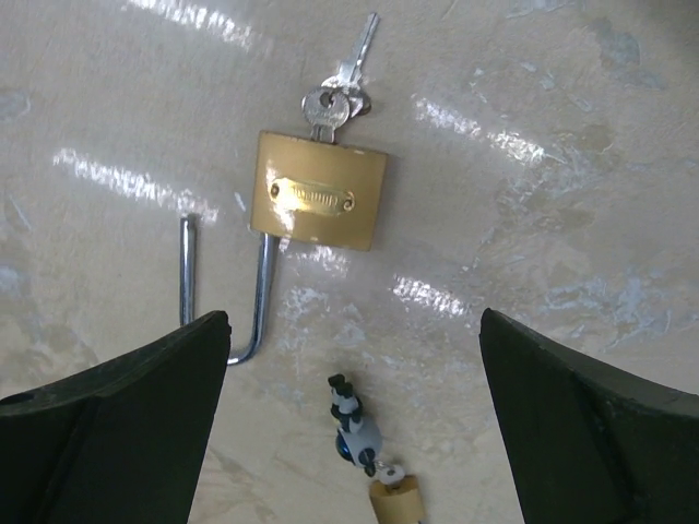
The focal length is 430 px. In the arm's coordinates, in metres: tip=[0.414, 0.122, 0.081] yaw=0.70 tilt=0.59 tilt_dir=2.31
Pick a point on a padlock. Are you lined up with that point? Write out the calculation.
Padlock: pixel (317, 195)
Going straight down, the gripper lands at: (359, 265)
Error right in the image ≈ -0.017 m
Error up in the image ≈ 0.037 m
Image right, in the arm's axes = (cos(yaw), sin(yaw)) = (cos(0.70), sin(0.70)) = (0.765, 0.644)
Image up, in the arm's axes = (-sin(yaw), cos(yaw)) = (-0.644, 0.765)
Move = error right × image right + error up × image up = -0.017 × (0.765, 0.644) + 0.037 × (-0.644, 0.765) = (-0.037, 0.017) m
New position = tip + move = (0.414, 0.122) + (-0.037, 0.017) = (0.377, 0.139) m
Distance to move = √((-0.037)² + 0.017²) = 0.041 m
Lined up (within 0.02 m)? 0.041 ≥ 0.02, so no
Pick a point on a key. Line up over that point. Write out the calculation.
Key: pixel (326, 108)
Going straight down, the gripper lands at: (359, 265)
Error right in the image ≈ -0.014 m
Error up in the image ≈ 0.073 m
Image right, in the arm's axes = (cos(yaw), sin(yaw)) = (cos(0.70), sin(0.70)) = (0.765, 0.644)
Image up, in the arm's axes = (-sin(yaw), cos(yaw)) = (-0.644, 0.765)
Move = error right × image right + error up × image up = -0.014 × (0.765, 0.644) + 0.073 × (-0.644, 0.765) = (-0.058, 0.047) m
New position = tip + move = (0.414, 0.122) + (-0.058, 0.047) = (0.356, 0.169) m
Distance to move = √((-0.058)² + 0.047²) = 0.075 m
Lined up to begin with (within 0.02 m)? 0.075 ≥ 0.02, so no
